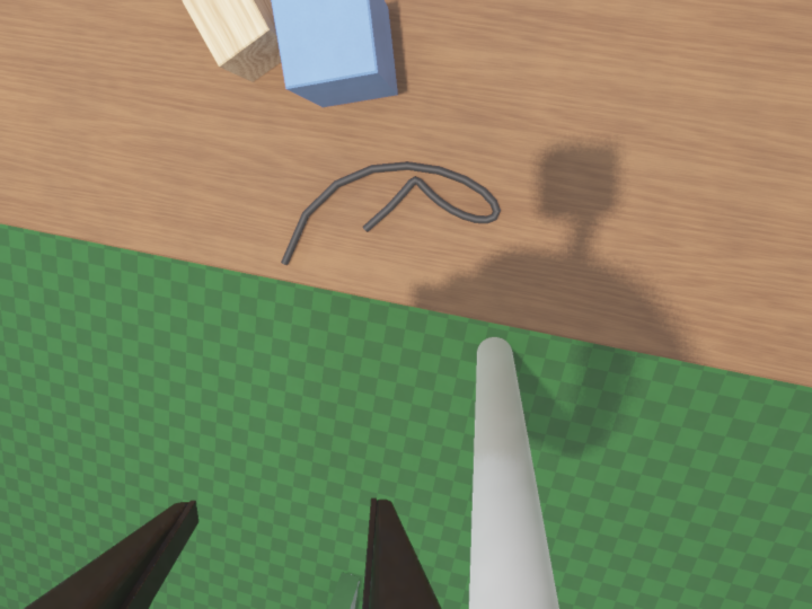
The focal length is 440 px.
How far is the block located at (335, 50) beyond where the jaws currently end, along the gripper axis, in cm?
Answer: About 19.8 cm
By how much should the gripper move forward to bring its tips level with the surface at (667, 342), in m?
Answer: About 0.221 m
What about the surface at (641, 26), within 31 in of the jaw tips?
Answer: Yes
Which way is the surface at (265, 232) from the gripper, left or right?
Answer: Left
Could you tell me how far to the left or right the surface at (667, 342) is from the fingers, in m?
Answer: Right: 0.224 m
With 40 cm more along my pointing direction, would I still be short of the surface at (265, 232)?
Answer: No
